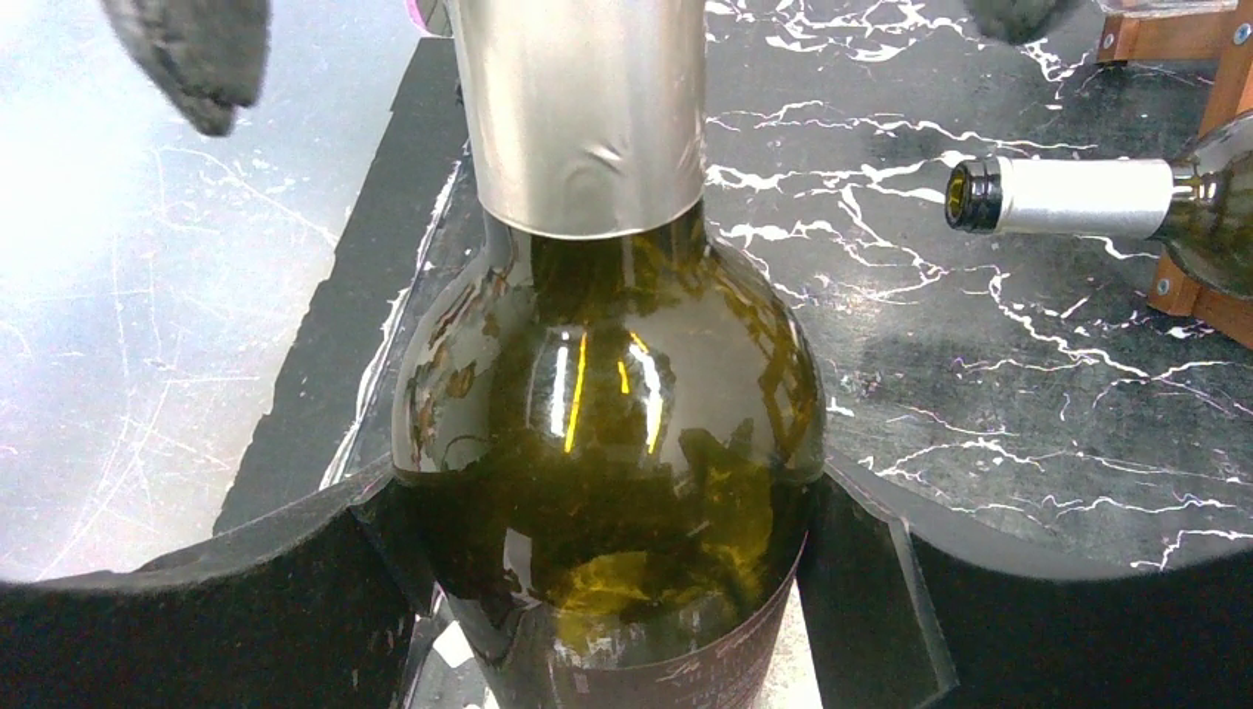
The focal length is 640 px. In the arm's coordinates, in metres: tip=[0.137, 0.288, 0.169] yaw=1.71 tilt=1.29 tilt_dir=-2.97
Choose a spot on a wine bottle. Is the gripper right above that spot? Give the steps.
Wine bottle: pixel (606, 412)
Going straight down, the gripper lands at: (619, 442)
Gap right in the picture: about 0.005 m, ignoring height (the point only appears left of the landing spot because of the viewpoint)
Gap up in the picture: about -0.015 m, ignoring height (the point only appears above the landing spot because of the viewpoint)
Picture right, in the arm's axes = (cos(yaw), sin(yaw)) = (cos(1.71), sin(1.71)) = (-0.139, 0.990)
Picture up, in the arm's axes = (-sin(yaw), cos(yaw)) = (-0.990, -0.139)
Move = gap right * picture right + gap up * picture up = 0.005 * (-0.139, 0.990) + (-0.015) * (-0.990, -0.139) = (0.014, 0.007) m
New position = tip + move = (0.137, 0.288) + (0.014, 0.007) = (0.151, 0.295) m
Distance to move = sqrt(0.014^2 + 0.007^2) = 0.016 m
Lined up (within 0.02 m)? 0.016 < 0.02, so yes
